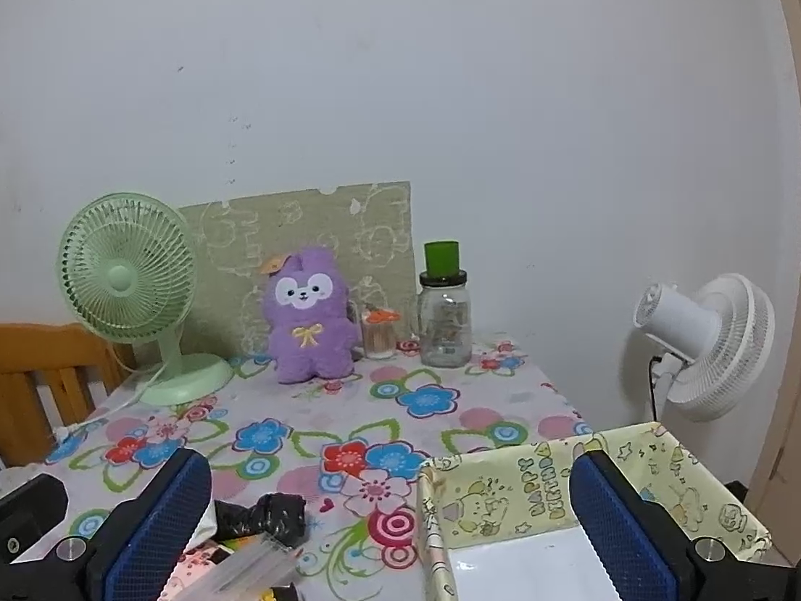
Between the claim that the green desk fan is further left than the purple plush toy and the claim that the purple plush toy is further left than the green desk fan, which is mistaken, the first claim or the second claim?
the second claim
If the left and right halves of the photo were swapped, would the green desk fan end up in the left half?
no
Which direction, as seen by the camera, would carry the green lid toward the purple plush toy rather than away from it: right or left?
left
